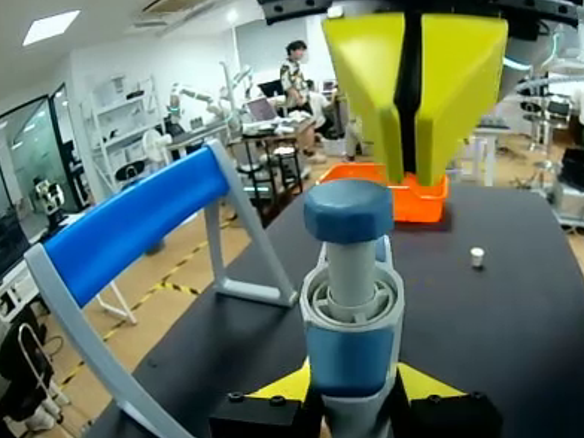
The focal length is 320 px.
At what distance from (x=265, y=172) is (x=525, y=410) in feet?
9.368

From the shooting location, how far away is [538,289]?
15.24 inches

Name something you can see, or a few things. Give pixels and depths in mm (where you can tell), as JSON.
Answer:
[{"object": "pipette", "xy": [352, 324]}, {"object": "plunger", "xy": [349, 210], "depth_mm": 64}]

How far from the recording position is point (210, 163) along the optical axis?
1.378 feet

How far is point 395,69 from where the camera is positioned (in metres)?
0.089

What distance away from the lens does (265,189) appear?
9.326ft

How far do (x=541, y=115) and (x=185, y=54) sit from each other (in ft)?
18.549

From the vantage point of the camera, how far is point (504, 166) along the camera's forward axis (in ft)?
9.627

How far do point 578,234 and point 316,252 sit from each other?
7.054ft

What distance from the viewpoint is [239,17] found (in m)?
4.877

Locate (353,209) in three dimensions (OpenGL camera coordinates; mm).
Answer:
(13, 2, -64)

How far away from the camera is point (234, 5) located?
4051mm

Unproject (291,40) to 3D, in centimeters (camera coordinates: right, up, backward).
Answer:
(-16.2, 338.7, -536.5)

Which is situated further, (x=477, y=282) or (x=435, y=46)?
(x=477, y=282)

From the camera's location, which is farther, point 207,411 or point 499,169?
point 499,169

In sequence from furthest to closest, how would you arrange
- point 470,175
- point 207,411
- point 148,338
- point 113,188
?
1. point 113,188
2. point 470,175
3. point 148,338
4. point 207,411

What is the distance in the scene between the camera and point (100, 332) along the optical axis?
1743 millimetres

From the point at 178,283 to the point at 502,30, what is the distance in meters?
2.247
